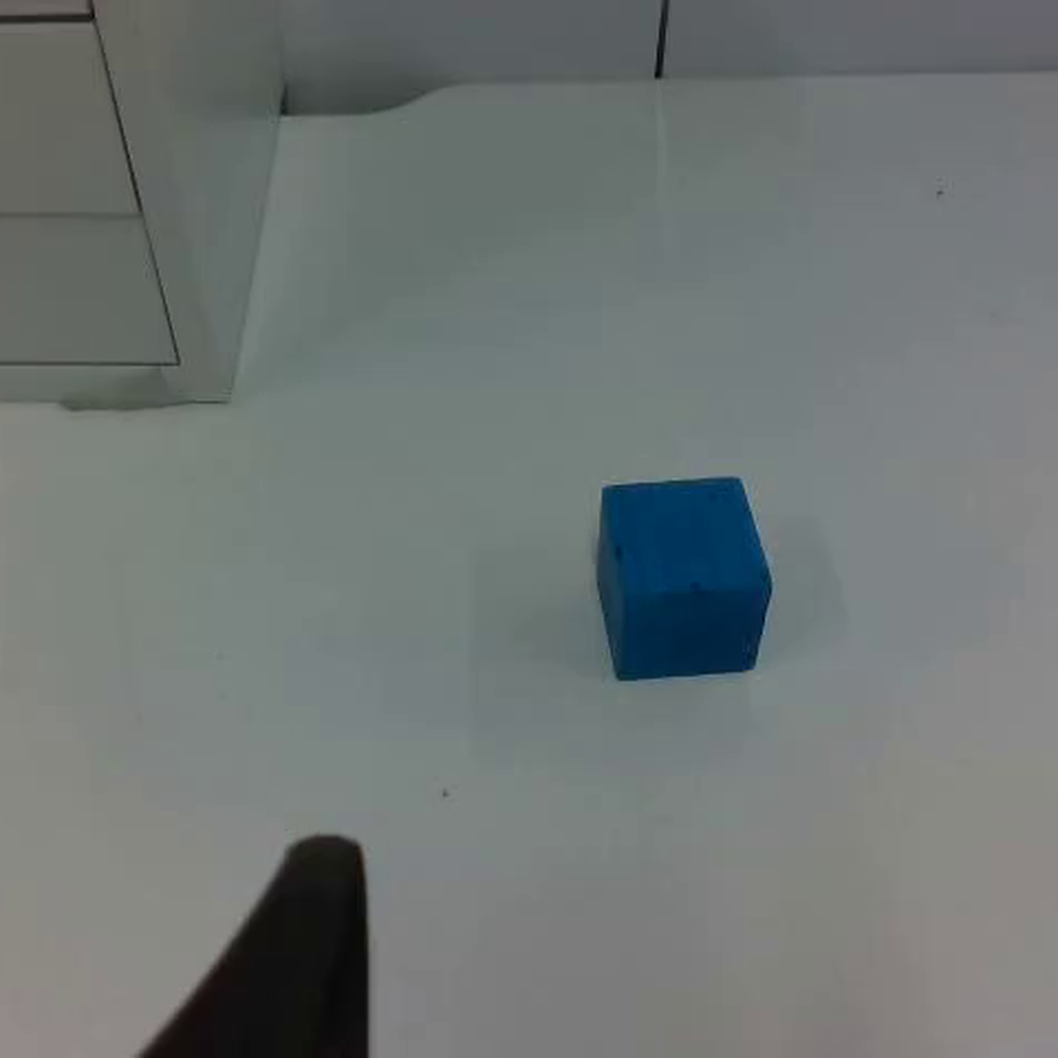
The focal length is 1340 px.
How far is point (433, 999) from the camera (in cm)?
40.3
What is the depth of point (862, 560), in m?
0.500
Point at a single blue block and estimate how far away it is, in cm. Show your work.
Location: (684, 574)
Opposite edges: (676, 482), (692, 675)
Apparent size = √((692 - 676)² + (675 - 482)²) = 194 px
True size ≈ 6.7 cm
Distance = focal length × true size / apparent size = 1340 × 6.7 / 194 = 46.3 cm
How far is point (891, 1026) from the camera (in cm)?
39.2
